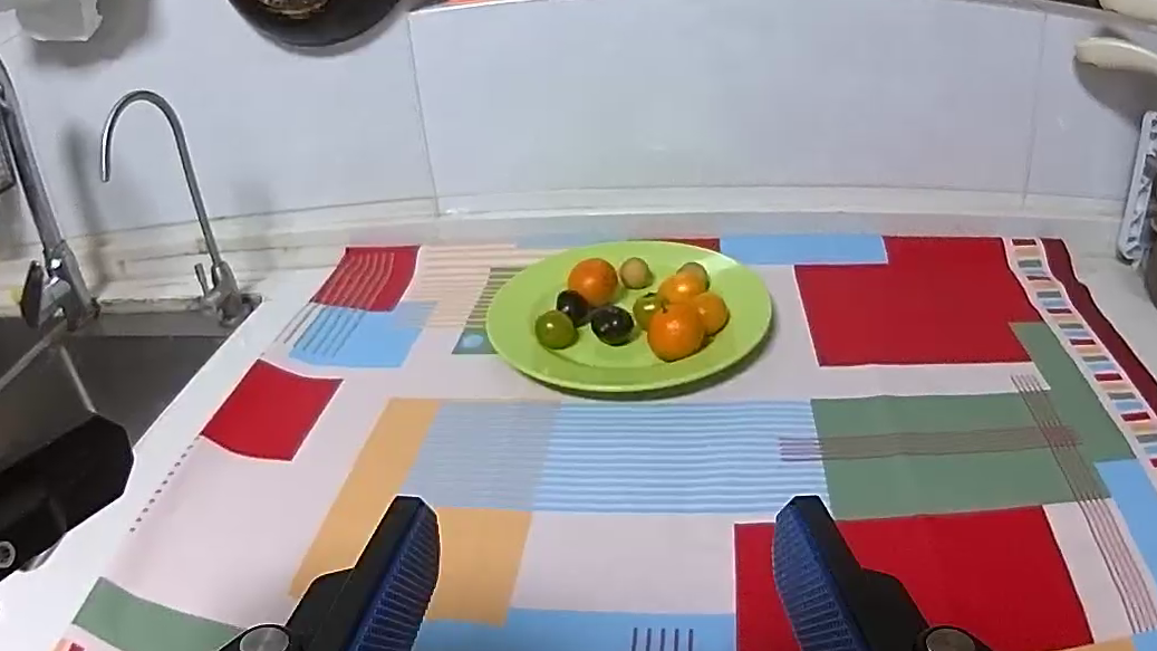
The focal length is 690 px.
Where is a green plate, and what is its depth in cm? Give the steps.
Position in the image: (586, 364)
Endpoints: (487, 317), (771, 317)
Size in the image = 771 - 487 = 284 px
True size: about 21.9 cm
Depth = focal length * true size / size in the image = 690 * 21.9 / 284 = 53.2 cm
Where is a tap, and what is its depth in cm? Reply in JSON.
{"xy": [52, 284], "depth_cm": 62.9}
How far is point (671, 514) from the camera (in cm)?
37.2
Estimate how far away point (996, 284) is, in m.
0.550
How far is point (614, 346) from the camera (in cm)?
51.3
